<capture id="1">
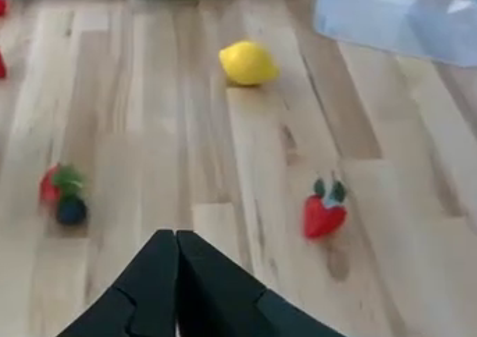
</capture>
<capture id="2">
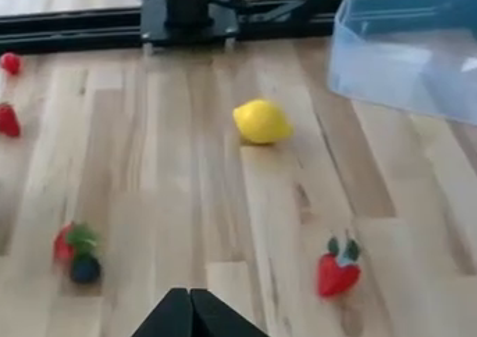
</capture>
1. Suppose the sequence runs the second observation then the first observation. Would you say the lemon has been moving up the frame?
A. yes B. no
A.
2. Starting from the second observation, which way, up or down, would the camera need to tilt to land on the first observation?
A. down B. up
A.
